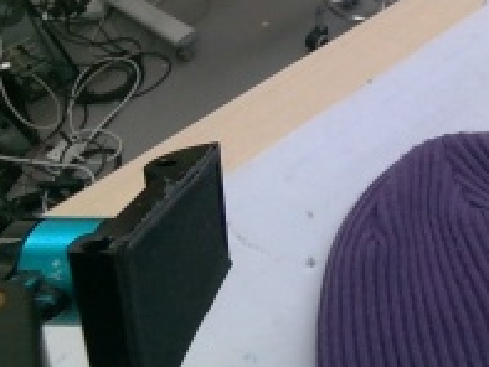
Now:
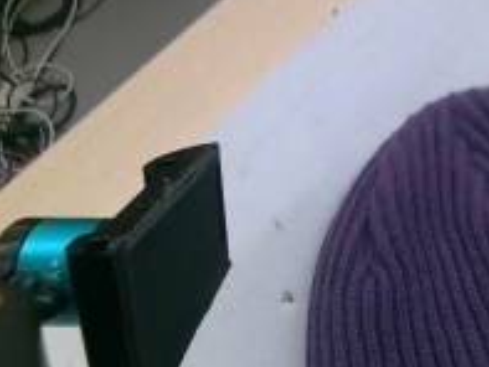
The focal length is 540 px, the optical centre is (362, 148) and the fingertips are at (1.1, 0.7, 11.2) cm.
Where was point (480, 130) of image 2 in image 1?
[462, 158]
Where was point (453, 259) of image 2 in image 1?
[432, 236]
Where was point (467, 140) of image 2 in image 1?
[452, 164]
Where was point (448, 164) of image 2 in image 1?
[436, 177]
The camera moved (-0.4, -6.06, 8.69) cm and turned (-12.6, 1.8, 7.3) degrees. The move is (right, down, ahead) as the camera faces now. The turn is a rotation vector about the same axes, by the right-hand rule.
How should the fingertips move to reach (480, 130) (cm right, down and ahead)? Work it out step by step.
In image 1: (462, 158)
Lens distortion: small
Without the rotation = (462, 158) rotated by (12.6, -1.8, -7.3) degrees = (439, 26)
Parallax in y = 26 - 130 = -104 px
Pixels from centre = 26 - 148 = -122 px
Depth = (focal length × move down - pixels from centre × move ahead) / parallax = (540 × (-6.06) - (-122) × 8.69) / (-104) = (-3272.4 - (-1060.18)) / (-104) = -2212.22 / (-104) = 21.3 cm
Right of the camera = (x - centre x) × depth / focal length = (480 - 362) × 21.3 / 540 = 4.7 cm
Down from the camera = (y - centre y) × depth / focal length = (130 - 148) × 21.3 / 540 = -0.7 cm
From the fingertips = (right, down, depth) - fingertips = (4.7, -0.7, 21.3) - (1.1, 0.7, 11.2) = (3.6, -1.4, 10.1) cm
Would closing now pinch that exact spot? no
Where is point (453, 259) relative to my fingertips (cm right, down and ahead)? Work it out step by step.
In image 1: (432, 236)
Lens distortion: small
Without the rotation = (432, 236) rotated by (12.6, -1.8, -7.3) degrees = (417, 108)
Parallax in y = 108 - 259 = -151 px
Pixels from centre = 108 - 148 = -40 px
Depth = (focal length × move down - pixels from centre × move ahead) / parallax = (540 × (-6.06) - (-40) × 8.69) / (-151) = (-3272.4 - (-347.6)) / (-151) = -2924.8 / (-151) = 19.4 cm
Right of the camera = (x - centre x) × depth / focal length = (453 - 362) × 19.4 / 540 = 3.3 cm
Down from the camera = (y - centre y) × depth / focal length = (259 - 148) × 19.4 / 540 = 4.0 cm
From the fingertips = (right, down, depth) - fingertips = (3.3, 4.0, 19.4) - (1.1, 0.7, 11.2) = (2.2, 3.3, 8.2) cm
Would closing now pinch that exact spot? no
